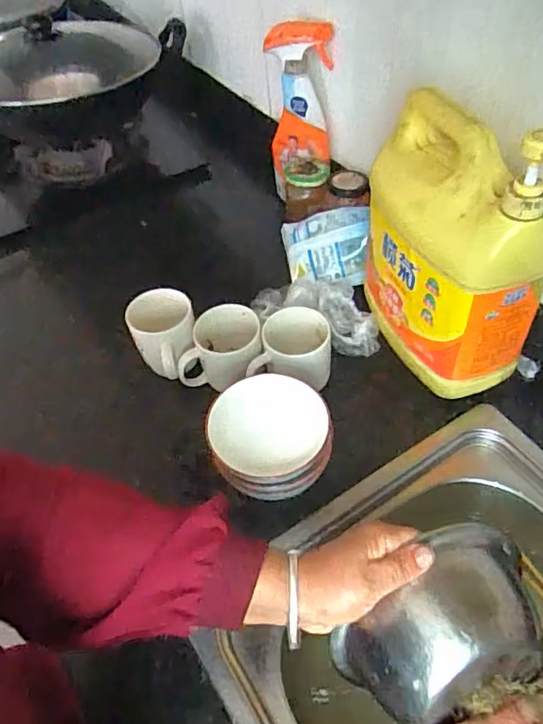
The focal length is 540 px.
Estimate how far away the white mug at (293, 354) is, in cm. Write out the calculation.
Opposite edges: (247, 367), (331, 367)
Physical span ≈ 10.1 cm
Apparent span = 331 - 247 = 84 px
Distance = focal length × physical span / apparent span = 540 × 10.1 / 84 = 64.9 cm
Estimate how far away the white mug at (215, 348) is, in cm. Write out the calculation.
Opposite edges: (220, 304), (220, 392)
Physical span ≈ 10.6 cm
Apparent span = 392 - 304 = 88 px
Distance = focal length × physical span / apparent span = 540 × 10.6 / 88 = 65.0 cm
